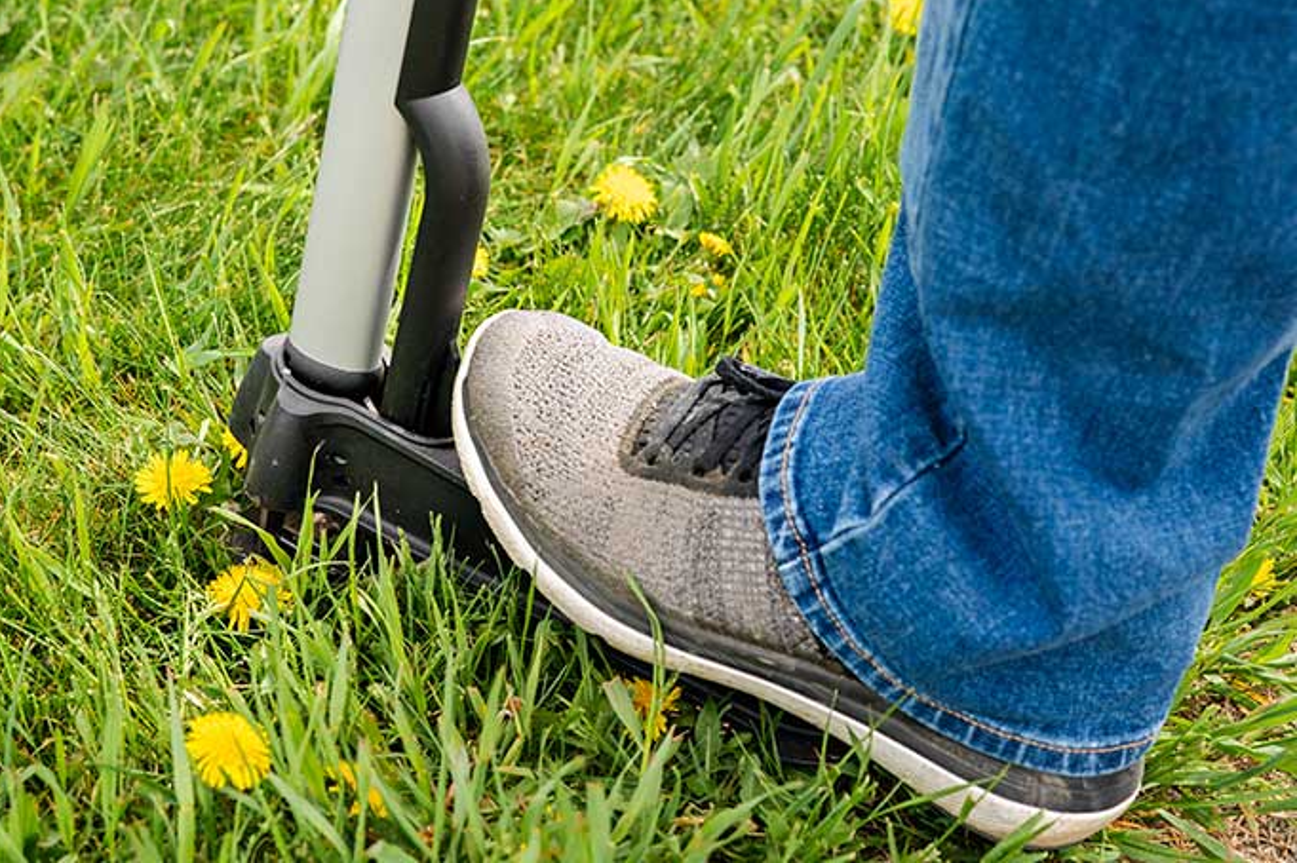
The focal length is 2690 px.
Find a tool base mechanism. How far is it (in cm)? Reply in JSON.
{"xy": [406, 500], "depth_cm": 100.6}
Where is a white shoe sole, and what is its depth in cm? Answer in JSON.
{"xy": [767, 690], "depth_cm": 94.6}
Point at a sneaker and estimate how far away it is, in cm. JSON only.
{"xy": [698, 552], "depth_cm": 95.0}
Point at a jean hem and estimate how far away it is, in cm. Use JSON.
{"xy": [862, 652], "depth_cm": 92.5}
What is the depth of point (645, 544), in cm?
96.0
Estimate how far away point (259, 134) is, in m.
1.310
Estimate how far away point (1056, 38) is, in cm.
78.0
